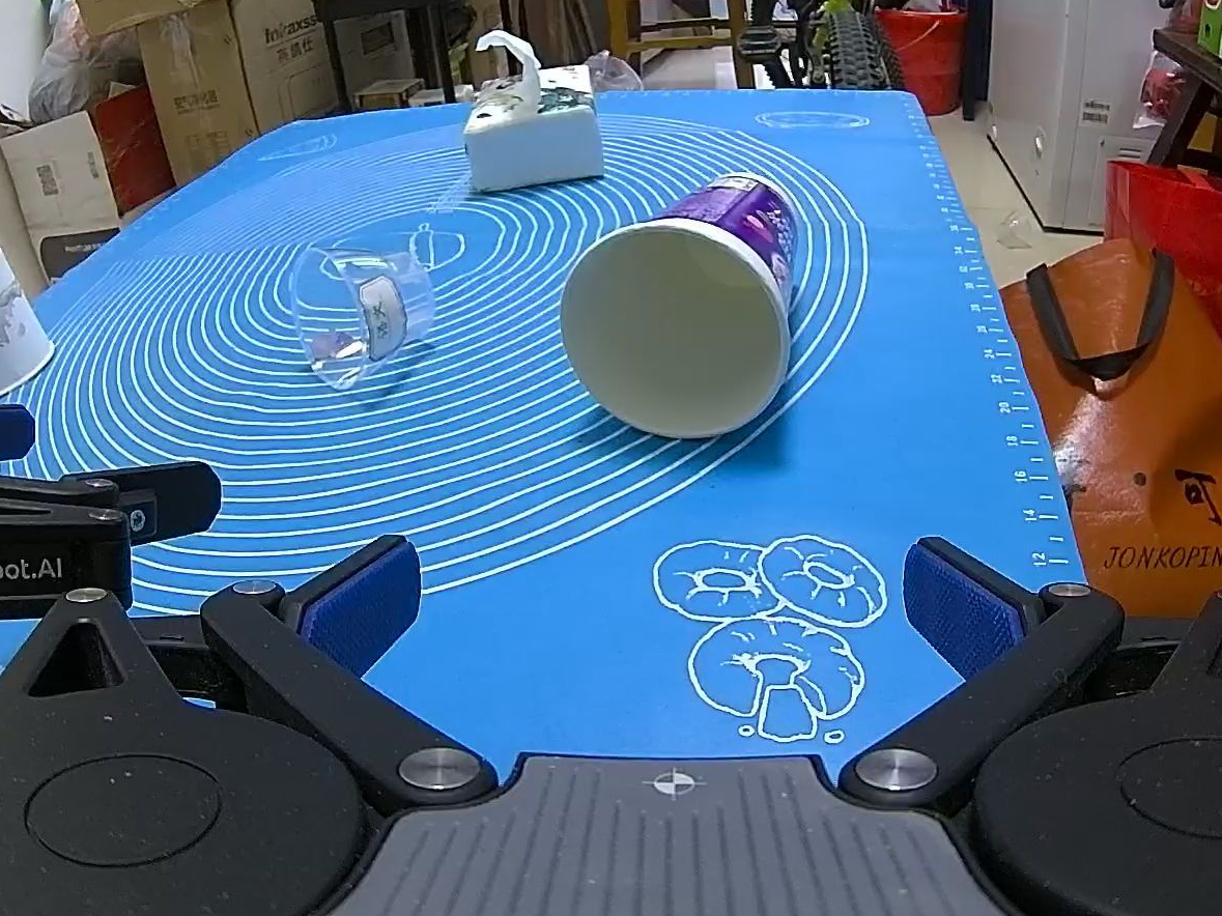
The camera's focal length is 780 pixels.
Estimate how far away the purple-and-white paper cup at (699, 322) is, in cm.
26.7
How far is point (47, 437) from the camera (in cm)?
31.3
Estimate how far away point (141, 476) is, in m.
0.150
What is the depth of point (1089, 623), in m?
0.079
